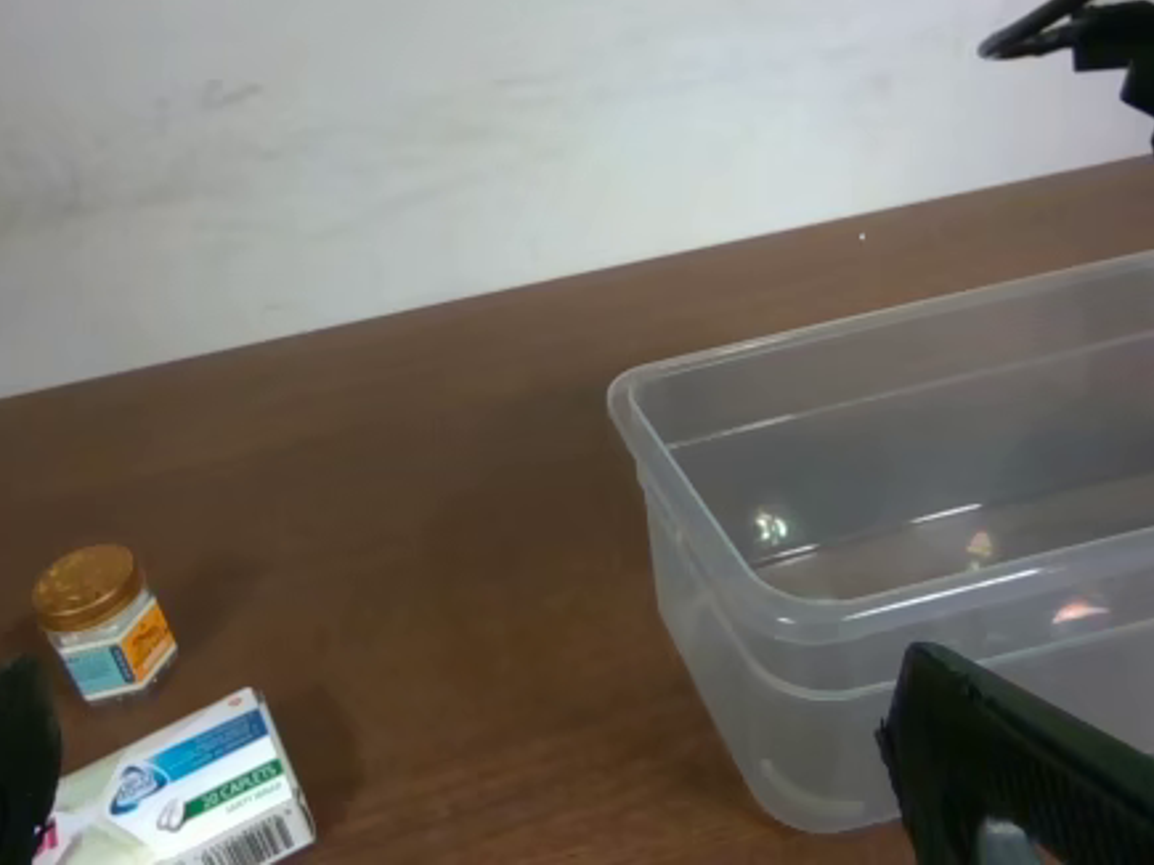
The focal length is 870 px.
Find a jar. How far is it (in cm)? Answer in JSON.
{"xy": [91, 598], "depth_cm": 31.4}
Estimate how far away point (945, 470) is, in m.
0.343
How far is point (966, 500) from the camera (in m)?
0.352
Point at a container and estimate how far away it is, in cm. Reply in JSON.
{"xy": [916, 478], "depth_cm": 34.3}
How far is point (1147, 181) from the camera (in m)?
0.633
